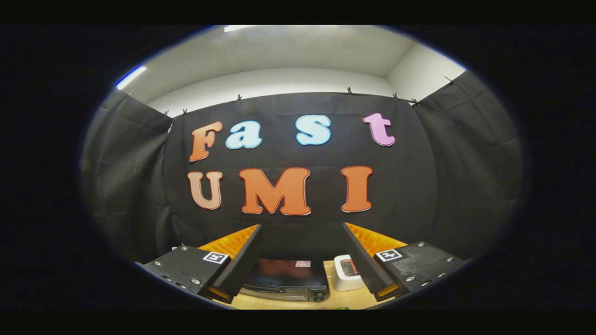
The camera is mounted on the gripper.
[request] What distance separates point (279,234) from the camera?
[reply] 787 mm
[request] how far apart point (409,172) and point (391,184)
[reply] 182 mm
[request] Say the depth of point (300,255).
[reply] 761 mm
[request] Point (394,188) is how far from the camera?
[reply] 818 mm
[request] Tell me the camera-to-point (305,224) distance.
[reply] 793 mm
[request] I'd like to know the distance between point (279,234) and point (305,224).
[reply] 163 mm
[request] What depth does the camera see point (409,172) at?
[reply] 834 mm
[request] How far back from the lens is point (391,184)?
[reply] 822 mm
